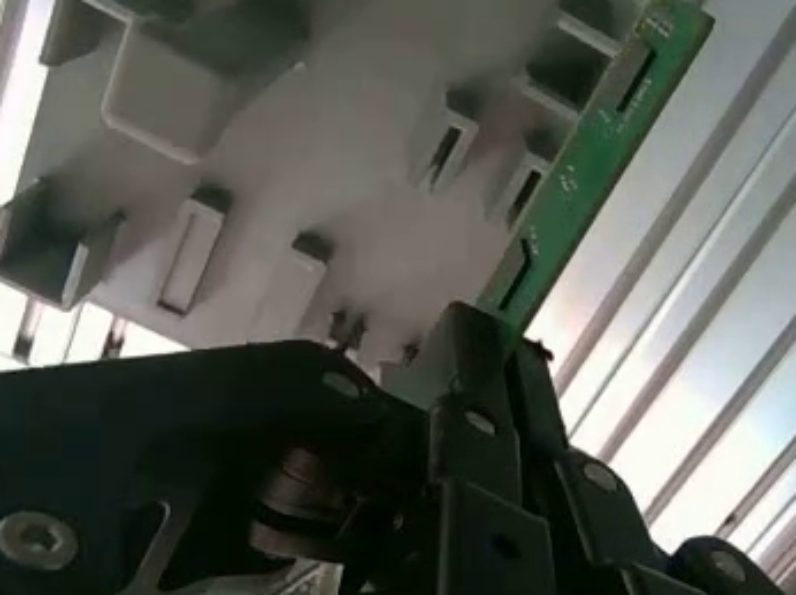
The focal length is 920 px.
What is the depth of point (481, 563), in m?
0.091
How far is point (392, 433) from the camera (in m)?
0.120
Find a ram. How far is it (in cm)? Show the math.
Location: (585, 157)
Opposite edges: (495, 314), (687, 3)
Size in the image = √((687 - 495)² + (314 - 3)²) = 365 px
True size ≈ 6.2 cm
Distance from the camera = focal length · true size / size in the image = 920 · 6.2 / 365 = 15.6 cm
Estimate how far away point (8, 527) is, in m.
0.075
